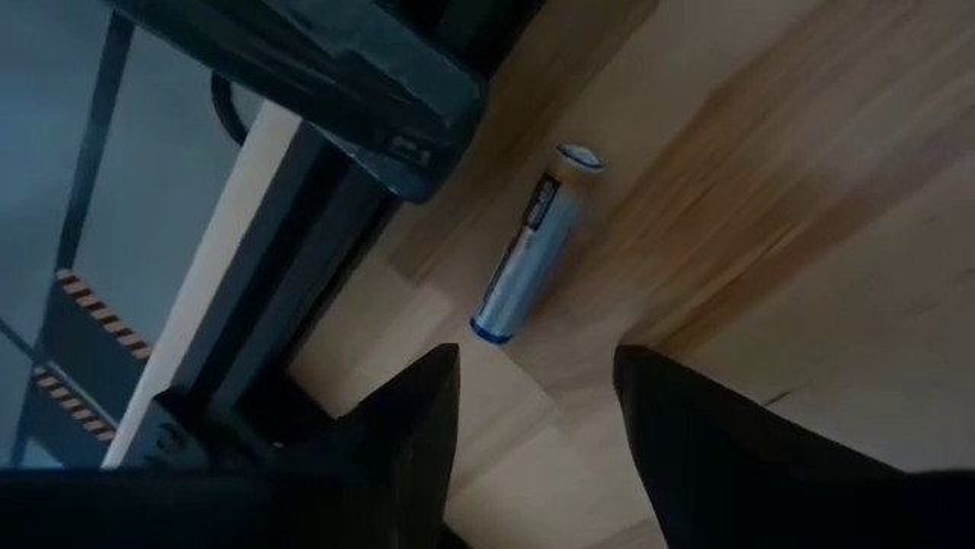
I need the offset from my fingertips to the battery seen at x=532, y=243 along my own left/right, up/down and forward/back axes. left by 0.1 inches, up by 1.2 inches, back by 0.2 inches
